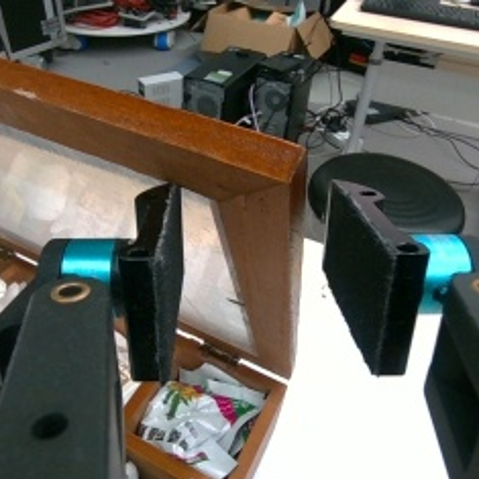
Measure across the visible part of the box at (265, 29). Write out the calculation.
Actual size ≈ 68.6 cm
Opposite edges: (207, 26), (331, 33)
Size in the image = √((331 − 207)² + (33 − 26)²) = 124 px
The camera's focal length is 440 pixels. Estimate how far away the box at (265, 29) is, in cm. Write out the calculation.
Distance from the camera = focal length × actual size ÷ size in the image = 440 × 68.6 ÷ 124 = 243.4 cm
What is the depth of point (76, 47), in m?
2.580
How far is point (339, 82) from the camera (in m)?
2.455
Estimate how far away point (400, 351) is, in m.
0.085
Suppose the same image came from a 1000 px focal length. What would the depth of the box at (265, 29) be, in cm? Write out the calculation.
Distance from the camera = focal length × actual size ÷ size in the image = 1000 × 68.6 ÷ 124 = 553.2 cm
